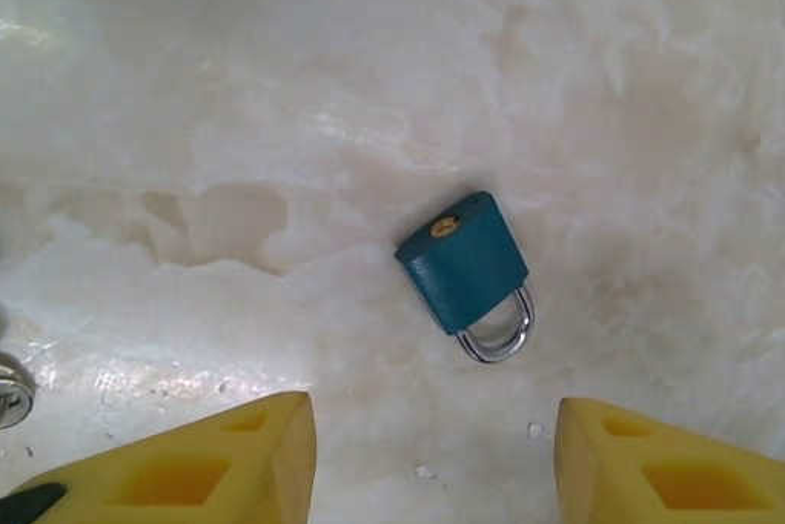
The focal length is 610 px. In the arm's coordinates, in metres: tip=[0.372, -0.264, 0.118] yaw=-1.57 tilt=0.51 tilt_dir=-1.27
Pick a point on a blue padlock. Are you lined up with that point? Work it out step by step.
Blue padlock: pixel (463, 262)
Going straight down, the gripper lands at: (272, 229)
Gap right in the picture ~ 0.055 m
Gap up in the picture ~ -0.015 m
Picture right, in the arm's axes = (cos(yaw), sin(yaw)) = (cos(-1.57), sin(-1.57)) = (0.001, -1.000)
Picture up, in the arm's axes = (-sin(yaw), cos(yaw)) = (1.000, 0.001)
Move = gap right * picture right + gap up * picture up = 0.055 * (0.001, -1.000) + (-0.015) * (1.000, 0.001) = (-0.015, -0.055) m
Goal = tip + move = (0.372, -0.264) + (-0.015, -0.055) = (0.357, -0.319) m
Length of the move = sqrt((-0.015)**2 + (-0.055)**2) = 0.057 m
Lined up (within 0.02 m)? 0.057 >= 0.02, so no
